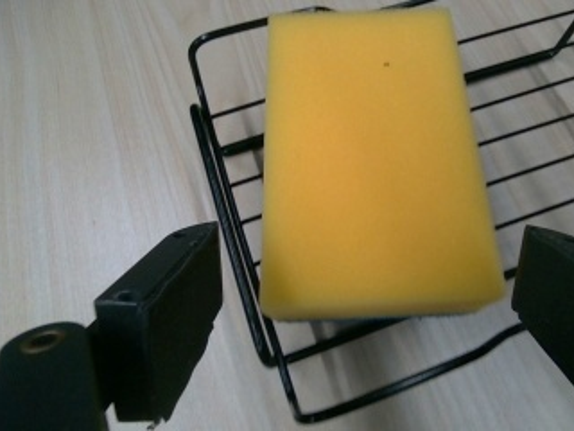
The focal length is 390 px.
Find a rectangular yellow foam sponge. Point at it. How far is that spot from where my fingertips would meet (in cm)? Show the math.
Where the fingertips would meet: at (359, 245), depth ≈ 11.2 cm
Rectangular yellow foam sponge: at (379, 241), depth ≈ 11.2 cm
Forward = object depth − fingertip depth = 11.2 − 11.2 = 0.0 cm
Right of the fingertips ≈ 0.6 cm
Down from the fingertips ≈ -0.1 cm
Straight-line distance = √(forward² + right² + down²) = √(0.0² + 0.6² + (-0.1)²) = 0.6 cm
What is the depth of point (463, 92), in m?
0.132
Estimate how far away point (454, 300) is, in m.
0.106
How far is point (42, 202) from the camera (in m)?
0.192
